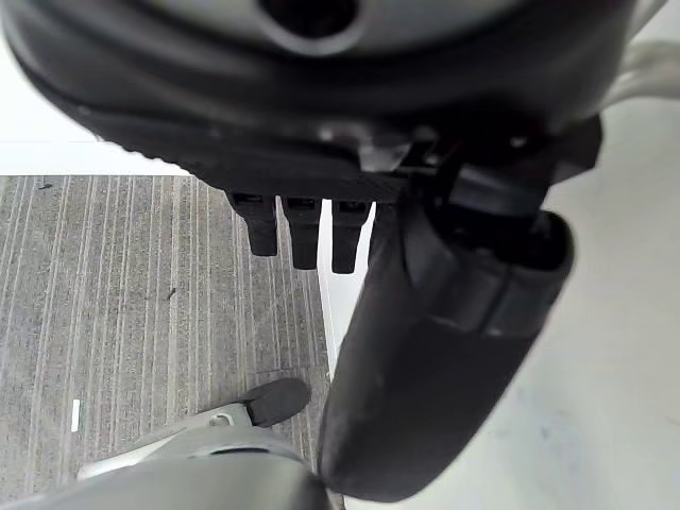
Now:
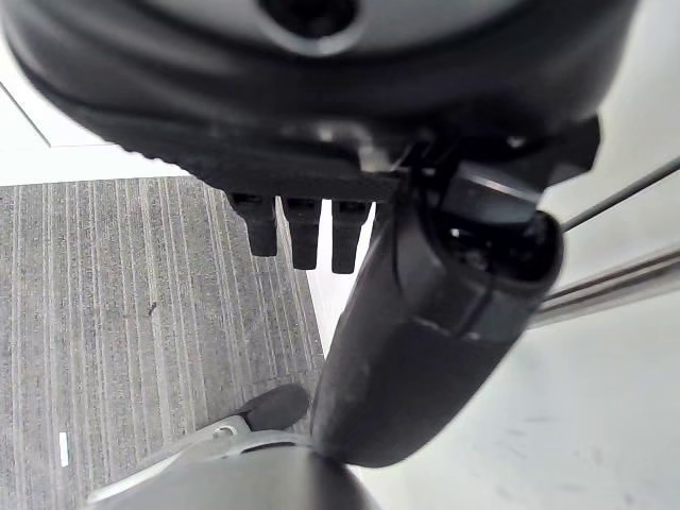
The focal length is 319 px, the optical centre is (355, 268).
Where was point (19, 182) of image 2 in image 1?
[69, 172]
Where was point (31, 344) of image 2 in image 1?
[60, 316]
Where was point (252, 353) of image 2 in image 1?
[258, 343]
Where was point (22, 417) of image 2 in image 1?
[43, 381]
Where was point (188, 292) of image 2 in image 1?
[206, 282]
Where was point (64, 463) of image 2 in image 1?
[74, 429]
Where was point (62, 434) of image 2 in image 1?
[76, 401]
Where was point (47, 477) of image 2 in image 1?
[57, 440]
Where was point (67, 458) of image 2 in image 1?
[77, 424]
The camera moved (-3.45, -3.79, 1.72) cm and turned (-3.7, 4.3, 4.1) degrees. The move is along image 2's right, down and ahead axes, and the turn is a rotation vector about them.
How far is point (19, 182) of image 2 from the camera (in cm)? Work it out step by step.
Same point in image 1: (69, 172)
Lens distortion: small
Corrected for the turn = (69, 172) rotated by (3.7, -4.3, -4.1) degrees = (8, 165)
Disparity in y = 165 - 182 = -17 px
Pixels from centre = 165 - 268 = -103 px
Depth = (focal length × move down - pixels from centre × move ahead) / disparity = (319 × (-3.79) - (-103) × 1.72) / (-17) = (-1209.01 - (-177.16)) / (-17) = -1031.85 / (-17) = 60.7 cm
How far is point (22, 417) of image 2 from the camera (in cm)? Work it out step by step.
Same point in image 1: (43, 381)
Lens distortion: too large to triangulate
Estimated depth ≈ 51.9 cm
